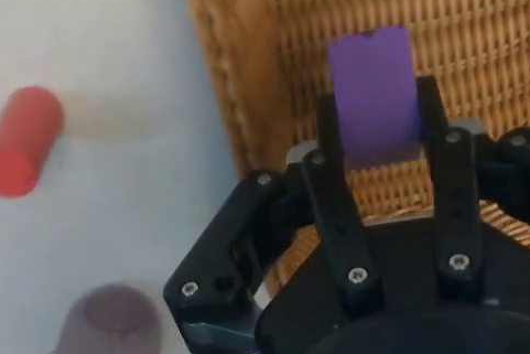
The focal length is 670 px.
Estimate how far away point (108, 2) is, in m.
0.335
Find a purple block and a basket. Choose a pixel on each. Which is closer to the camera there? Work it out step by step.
Purple block: pixel (375, 99), depth ≈ 20.9 cm
Basket: pixel (519, 25), depth ≈ 34.1 cm
Compare the depths: 20.9 < 34.1
Closer to the camera: purple block
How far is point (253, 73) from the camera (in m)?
0.310
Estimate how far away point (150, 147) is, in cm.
38.9
